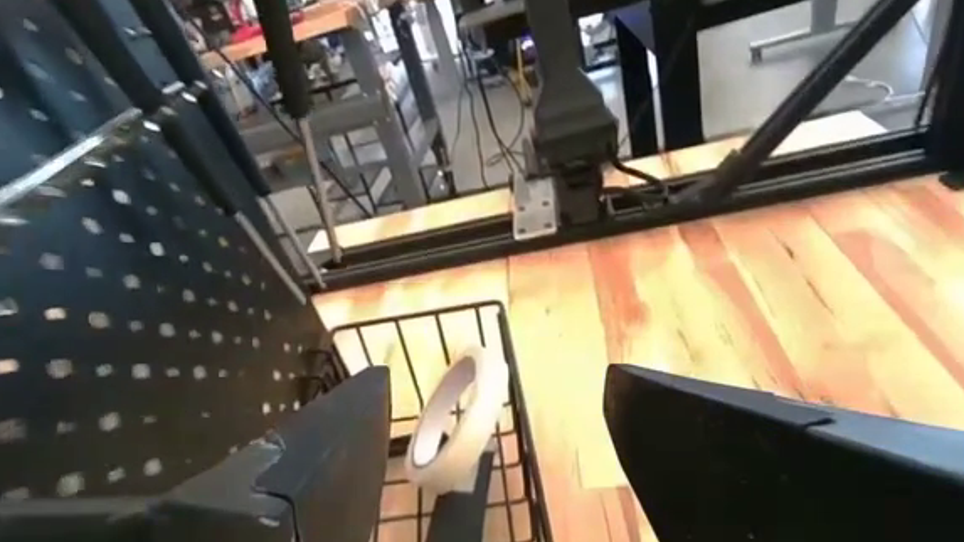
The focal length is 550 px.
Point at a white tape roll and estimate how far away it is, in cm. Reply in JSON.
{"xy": [441, 468], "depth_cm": 31.9}
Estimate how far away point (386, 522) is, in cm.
37.4
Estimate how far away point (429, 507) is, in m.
0.38
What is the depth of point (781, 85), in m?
2.60
